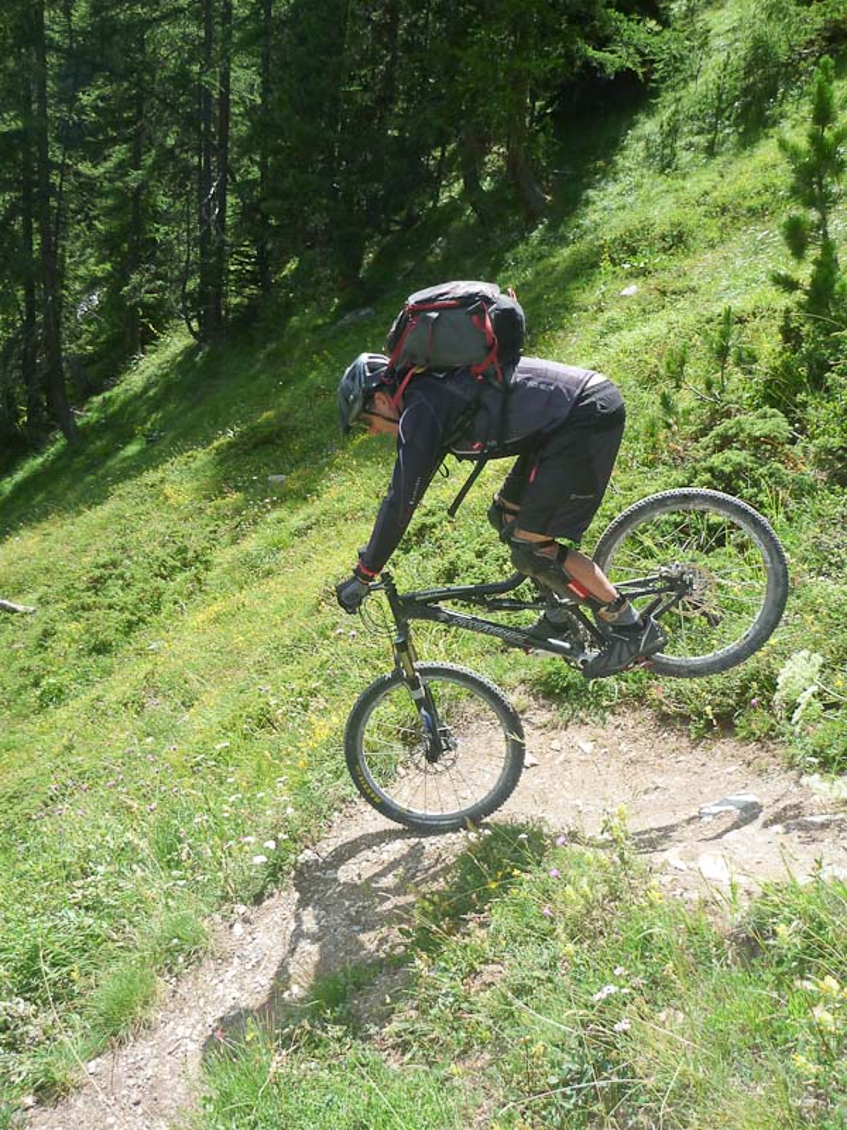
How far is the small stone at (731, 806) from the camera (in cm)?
460.9
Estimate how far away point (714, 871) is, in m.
4.01
